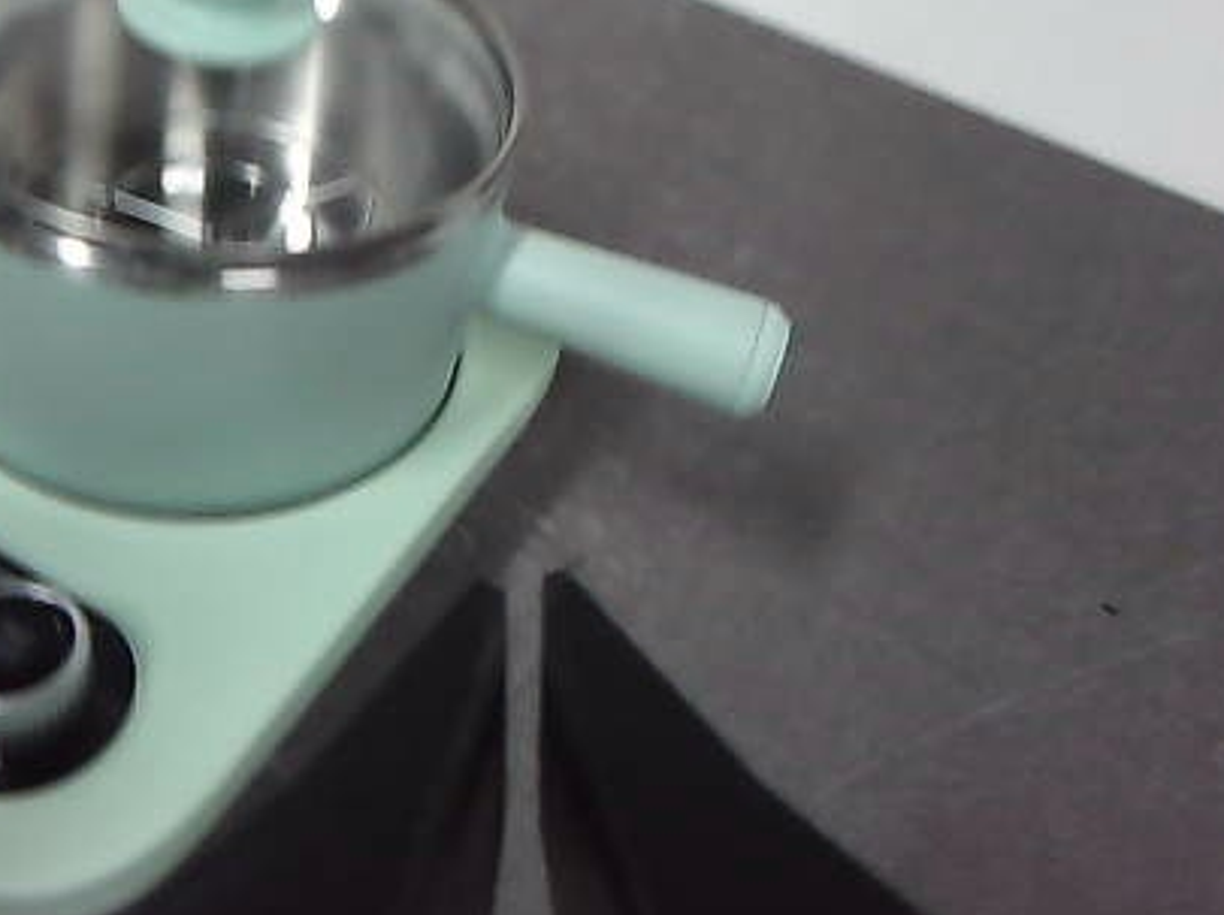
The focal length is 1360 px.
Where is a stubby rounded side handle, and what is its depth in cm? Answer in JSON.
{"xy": [642, 321], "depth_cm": 35.2}
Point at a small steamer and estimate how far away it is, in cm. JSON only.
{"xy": [200, 369], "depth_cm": 31.2}
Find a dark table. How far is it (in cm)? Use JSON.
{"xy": [1095, 575], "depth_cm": 47.6}
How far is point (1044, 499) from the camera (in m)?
0.498
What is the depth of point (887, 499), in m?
0.483
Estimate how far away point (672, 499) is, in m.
0.463
